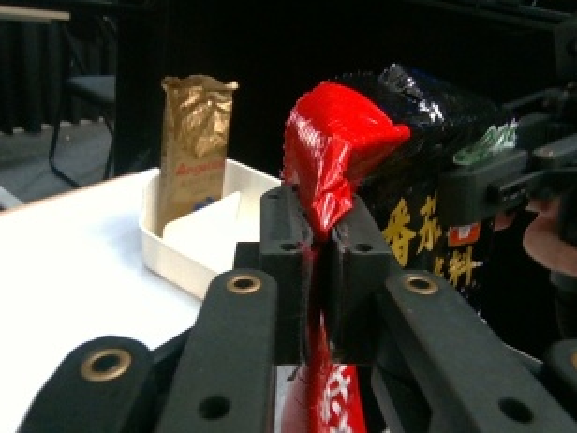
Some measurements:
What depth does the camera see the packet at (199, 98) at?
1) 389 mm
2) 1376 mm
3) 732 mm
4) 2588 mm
1) 389 mm
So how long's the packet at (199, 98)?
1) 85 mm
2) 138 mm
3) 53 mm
2) 138 mm
